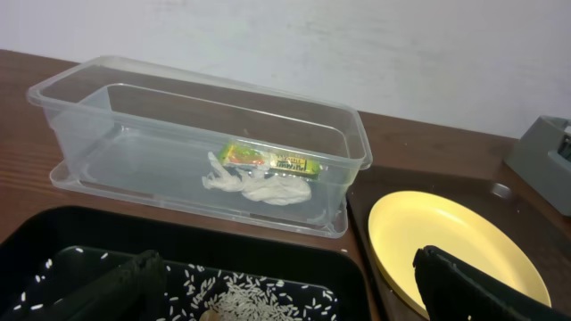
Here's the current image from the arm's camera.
lens-to-black tray at <64, 230> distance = 23.6 cm
the black tray at <64, 230> left-right relation to gripper = left
